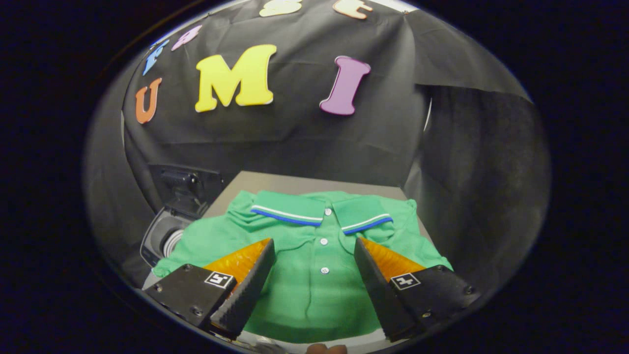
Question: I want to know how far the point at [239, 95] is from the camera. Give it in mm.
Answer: 484 millimeters

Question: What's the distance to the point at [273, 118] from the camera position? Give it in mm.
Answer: 580 millimeters

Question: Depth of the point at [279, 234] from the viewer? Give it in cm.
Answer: 16.6 centimeters

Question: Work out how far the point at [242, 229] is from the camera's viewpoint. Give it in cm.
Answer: 16.4 centimeters

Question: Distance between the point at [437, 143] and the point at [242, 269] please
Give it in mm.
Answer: 686 millimeters

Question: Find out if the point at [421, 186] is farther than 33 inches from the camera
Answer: No

